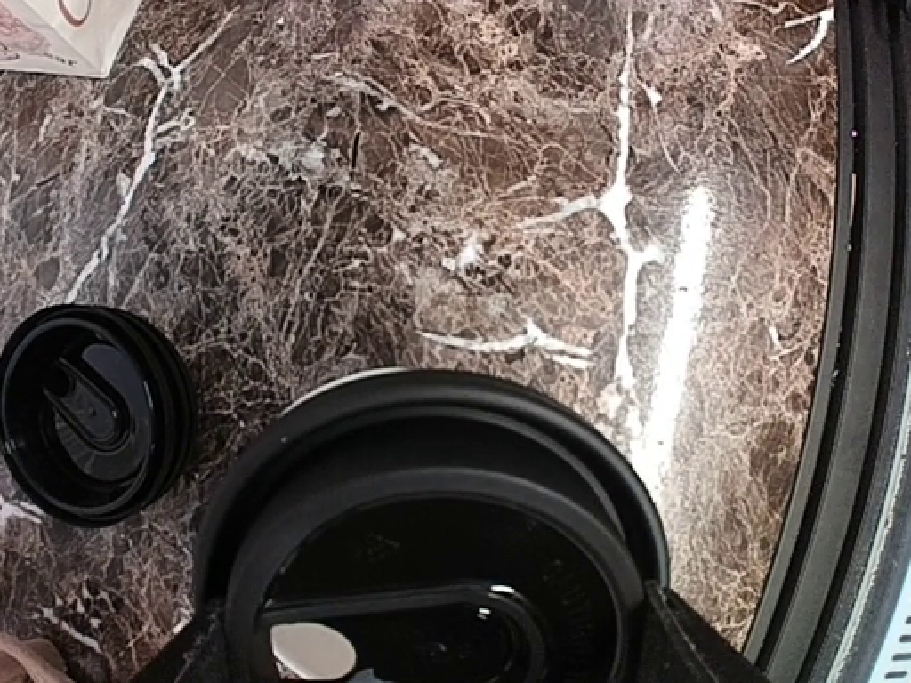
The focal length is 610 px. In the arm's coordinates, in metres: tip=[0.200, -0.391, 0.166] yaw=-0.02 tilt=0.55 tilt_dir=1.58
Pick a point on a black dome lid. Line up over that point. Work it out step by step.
Black dome lid: at (427, 573)
Spot straight below the gripper: (444, 630)
Offset right in the image ≈ -0.002 m
Offset up in the image ≈ 0.013 m
Image right, in the arm's axes = (cos(yaw), sin(yaw)) = (cos(-0.02), sin(-0.02)) = (1.000, -0.020)
Image up, in the arm's axes = (-sin(yaw), cos(yaw)) = (0.020, 1.000)
Move = offset right * image right + offset up * image up = -0.002 * (1.000, -0.020) + 0.013 * (0.020, 1.000) = (-0.002, 0.013) m
Target = tip + move = (0.200, -0.391) + (-0.002, 0.013) = (0.198, -0.378) m
Length of the move = sqrt((-0.002)^2 + 0.013^2) = 0.013 m
Lined up before moving (within 0.02 m)? 0.013 < 0.02, so yes
